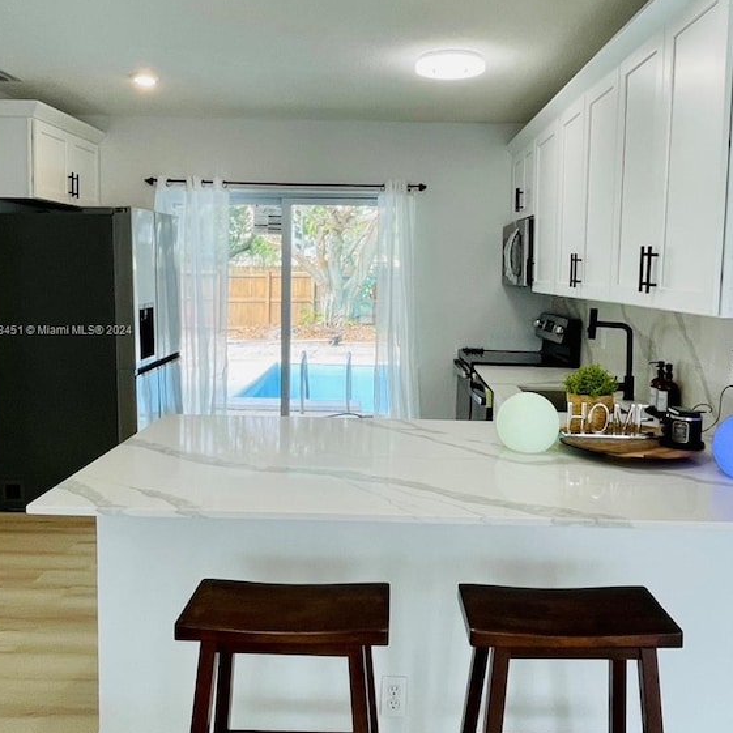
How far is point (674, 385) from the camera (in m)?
2.721
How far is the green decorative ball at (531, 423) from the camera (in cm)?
209.8
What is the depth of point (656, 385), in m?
2.713
